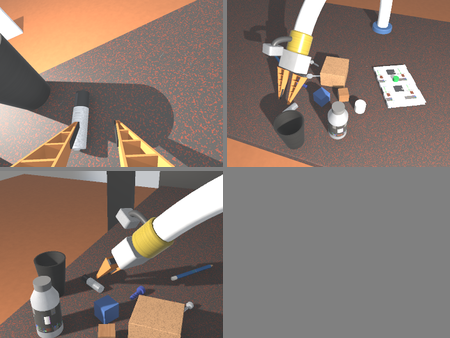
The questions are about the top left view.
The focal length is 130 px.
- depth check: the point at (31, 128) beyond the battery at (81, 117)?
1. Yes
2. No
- 1
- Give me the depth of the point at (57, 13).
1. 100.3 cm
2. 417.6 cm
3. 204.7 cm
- 3
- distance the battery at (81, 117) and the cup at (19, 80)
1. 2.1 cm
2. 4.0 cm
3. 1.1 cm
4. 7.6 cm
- 4
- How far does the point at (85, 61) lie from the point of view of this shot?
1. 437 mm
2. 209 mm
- 2
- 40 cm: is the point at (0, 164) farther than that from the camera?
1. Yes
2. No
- 2
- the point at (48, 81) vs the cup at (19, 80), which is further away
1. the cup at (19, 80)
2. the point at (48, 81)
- 2
